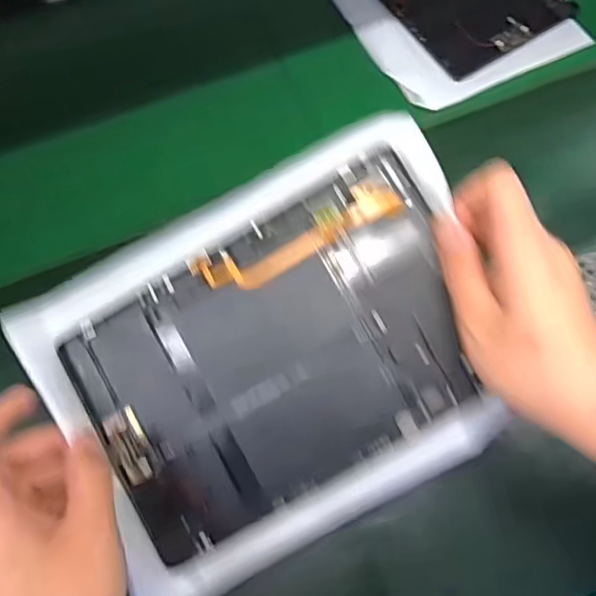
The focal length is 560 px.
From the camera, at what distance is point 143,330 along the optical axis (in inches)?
13.80

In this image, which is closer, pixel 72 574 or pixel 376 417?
pixel 72 574

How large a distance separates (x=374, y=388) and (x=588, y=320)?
0.399 feet

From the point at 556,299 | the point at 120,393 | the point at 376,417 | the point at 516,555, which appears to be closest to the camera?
the point at 556,299

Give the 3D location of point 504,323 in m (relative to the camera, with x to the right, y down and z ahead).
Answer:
(0.101, 0.012, 0.264)

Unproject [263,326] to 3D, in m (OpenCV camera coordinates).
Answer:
(-0.020, 0.017, 0.337)

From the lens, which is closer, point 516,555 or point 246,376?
point 246,376

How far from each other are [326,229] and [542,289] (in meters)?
0.13

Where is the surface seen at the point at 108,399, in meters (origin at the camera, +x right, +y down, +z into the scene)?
(-0.116, 0.063, 0.358)

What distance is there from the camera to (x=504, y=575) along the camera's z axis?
0.40 meters

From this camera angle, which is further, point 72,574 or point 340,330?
point 340,330

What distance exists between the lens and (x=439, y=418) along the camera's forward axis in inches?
12.49

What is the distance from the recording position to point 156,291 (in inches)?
13.79

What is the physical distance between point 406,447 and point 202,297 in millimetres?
149

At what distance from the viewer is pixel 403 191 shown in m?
0.32

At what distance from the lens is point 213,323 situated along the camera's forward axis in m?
0.34

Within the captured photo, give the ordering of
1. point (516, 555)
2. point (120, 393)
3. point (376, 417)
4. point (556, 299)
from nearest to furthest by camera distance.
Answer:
point (556, 299) < point (376, 417) < point (120, 393) < point (516, 555)

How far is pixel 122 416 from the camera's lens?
13.77 inches

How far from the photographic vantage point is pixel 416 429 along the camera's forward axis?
12.48 inches

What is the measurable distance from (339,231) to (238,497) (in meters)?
0.17

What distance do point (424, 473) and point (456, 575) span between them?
13.5 cm

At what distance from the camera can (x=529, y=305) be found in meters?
0.26

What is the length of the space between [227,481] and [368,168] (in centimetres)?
20.4
